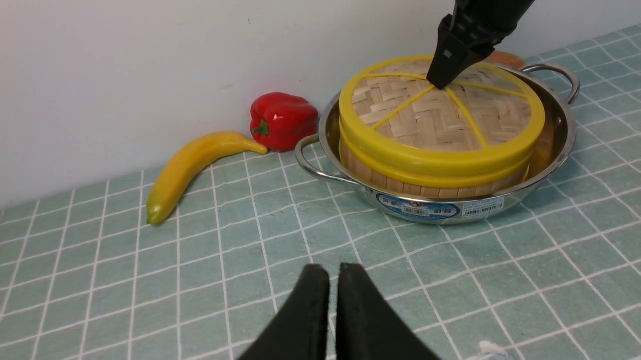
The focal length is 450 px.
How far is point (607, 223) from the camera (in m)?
0.467
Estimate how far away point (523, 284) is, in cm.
42.6
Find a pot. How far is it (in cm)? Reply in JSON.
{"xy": [434, 211], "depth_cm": 44.6}
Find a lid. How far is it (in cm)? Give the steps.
Pixel: (454, 131)
Edges: (340, 120), (544, 120)
Span in the image = 544 - 340 = 204 px
True span ~ 21.2 cm
Distance from the camera = focal length * true span / span in the image = 450 * 21.2 / 204 = 46.8 cm
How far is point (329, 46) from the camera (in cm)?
60.9
